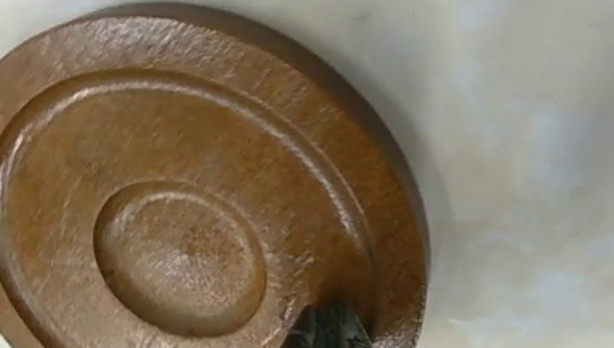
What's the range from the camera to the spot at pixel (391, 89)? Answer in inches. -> Estimated at 5.4 inches.
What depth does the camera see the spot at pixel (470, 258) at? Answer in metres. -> About 0.147 metres from the camera.
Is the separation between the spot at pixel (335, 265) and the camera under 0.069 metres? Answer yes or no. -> No.
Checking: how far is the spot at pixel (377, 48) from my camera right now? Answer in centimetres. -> I'd estimate 13.4 centimetres.
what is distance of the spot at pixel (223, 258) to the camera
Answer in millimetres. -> Looks like 149 millimetres.
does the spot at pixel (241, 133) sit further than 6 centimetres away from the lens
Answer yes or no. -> Yes.
